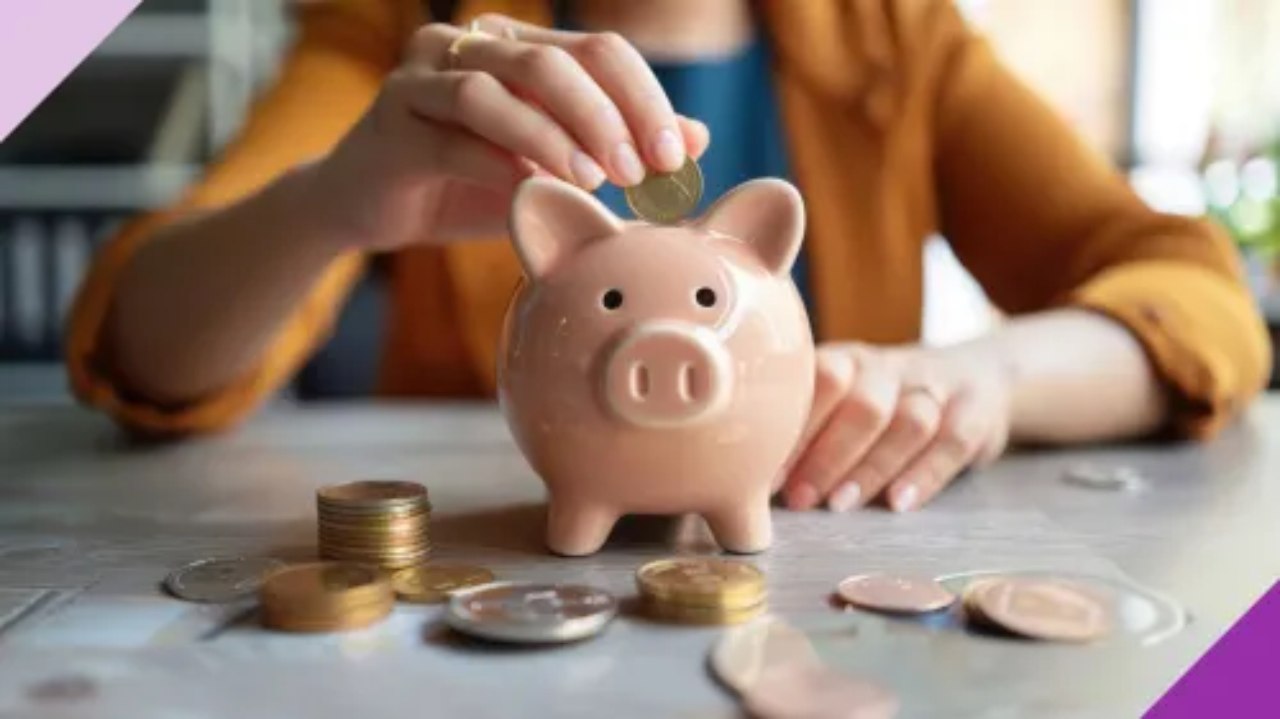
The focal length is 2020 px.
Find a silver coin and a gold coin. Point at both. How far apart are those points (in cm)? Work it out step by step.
Silver coin: pixel (531, 612), depth ≈ 49.6 cm
Gold coin: pixel (1043, 610), depth ≈ 51.1 cm
Difference in the image plane ≈ 12.9 cm
Depth difference = 51.1 − 49.6 = 1.5 cm
Straight-line distance = √(difference in the image plane² + depth difference²) = √(12.9² + 1.5²) = 13.0 cm
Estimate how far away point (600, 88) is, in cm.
57.3
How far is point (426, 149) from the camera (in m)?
0.619
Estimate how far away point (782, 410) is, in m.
0.550
